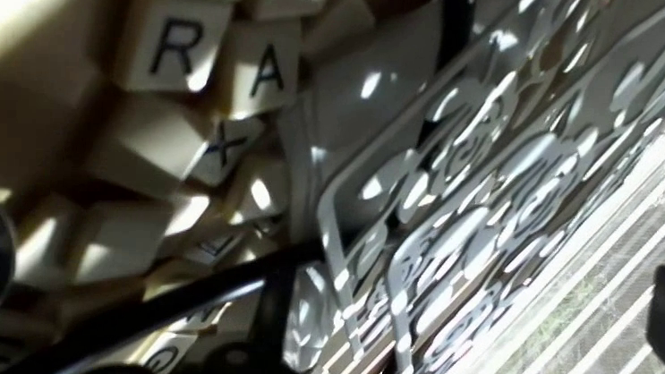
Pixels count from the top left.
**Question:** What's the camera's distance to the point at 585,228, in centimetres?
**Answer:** 46.4 cm

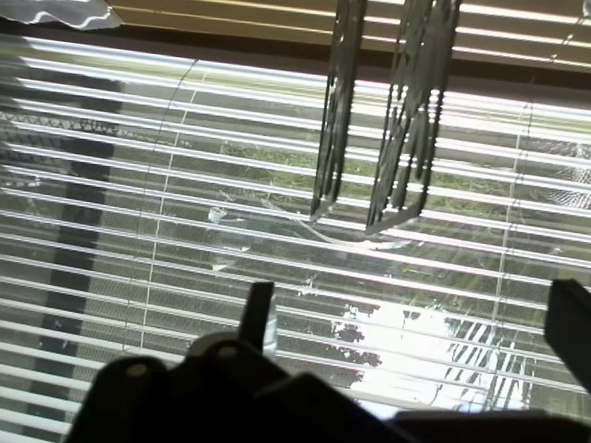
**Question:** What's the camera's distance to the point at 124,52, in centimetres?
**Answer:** 48.8 cm

